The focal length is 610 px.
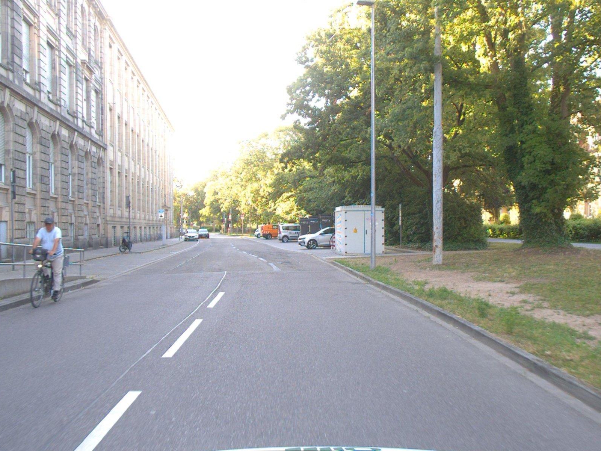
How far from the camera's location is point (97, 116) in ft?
138

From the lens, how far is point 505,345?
7.44 meters

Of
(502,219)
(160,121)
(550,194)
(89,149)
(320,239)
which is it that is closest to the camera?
(550,194)

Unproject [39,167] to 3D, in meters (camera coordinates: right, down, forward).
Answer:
(-12.22, -2.57, 28.38)

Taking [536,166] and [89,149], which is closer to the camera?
[536,166]

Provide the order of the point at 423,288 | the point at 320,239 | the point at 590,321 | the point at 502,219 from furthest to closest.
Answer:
the point at 502,219
the point at 320,239
the point at 423,288
the point at 590,321

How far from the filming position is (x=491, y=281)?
15225 mm

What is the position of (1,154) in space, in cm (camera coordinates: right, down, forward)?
(-1204, -272, 2442)

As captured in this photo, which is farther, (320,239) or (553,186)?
(320,239)

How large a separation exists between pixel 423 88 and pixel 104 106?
26.4 metres

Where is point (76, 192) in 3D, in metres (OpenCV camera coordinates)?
(-13.04, -1.80, 35.24)

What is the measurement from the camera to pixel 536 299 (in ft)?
37.2

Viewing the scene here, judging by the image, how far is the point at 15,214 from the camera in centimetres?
2498

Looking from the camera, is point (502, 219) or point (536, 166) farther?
point (502, 219)

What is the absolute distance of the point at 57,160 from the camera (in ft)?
104

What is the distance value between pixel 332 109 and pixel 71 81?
15999mm

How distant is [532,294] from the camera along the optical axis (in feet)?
39.6

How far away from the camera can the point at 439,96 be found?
20.9 m

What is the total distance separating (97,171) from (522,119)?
28.1 meters

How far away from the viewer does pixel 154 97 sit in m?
67.2

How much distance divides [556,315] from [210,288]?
8574mm

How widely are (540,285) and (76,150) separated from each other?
94.5 ft

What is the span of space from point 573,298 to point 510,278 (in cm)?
475
